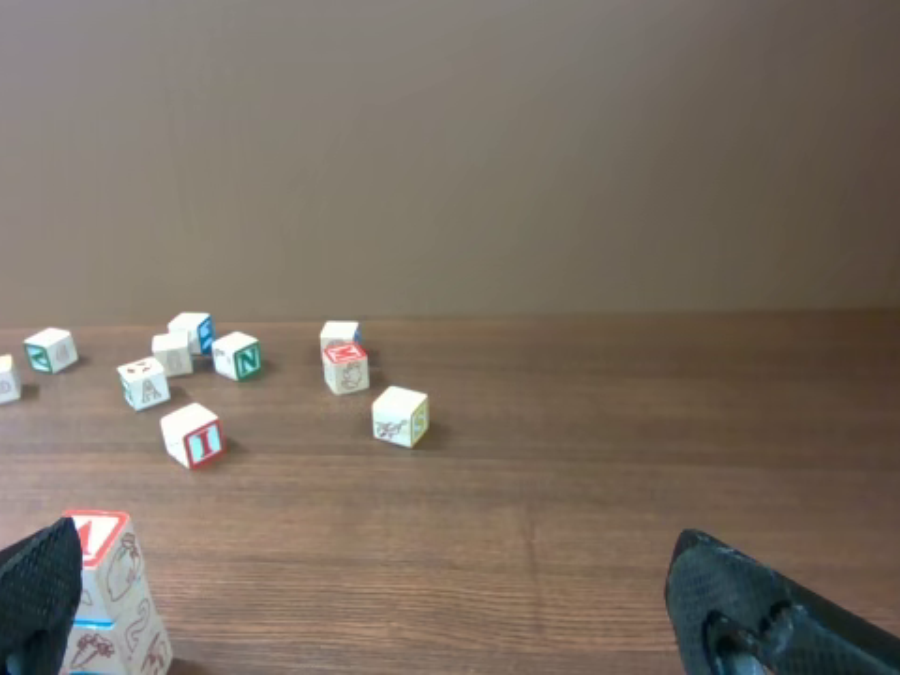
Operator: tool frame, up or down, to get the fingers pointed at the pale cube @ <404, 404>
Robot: down
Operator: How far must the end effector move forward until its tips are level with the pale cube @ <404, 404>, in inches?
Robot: around 11.8 inches
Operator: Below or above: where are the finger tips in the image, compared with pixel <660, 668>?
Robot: above
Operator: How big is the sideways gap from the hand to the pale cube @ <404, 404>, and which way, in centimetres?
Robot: 1.9 centimetres to the right
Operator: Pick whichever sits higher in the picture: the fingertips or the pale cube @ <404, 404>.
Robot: the pale cube @ <404, 404>
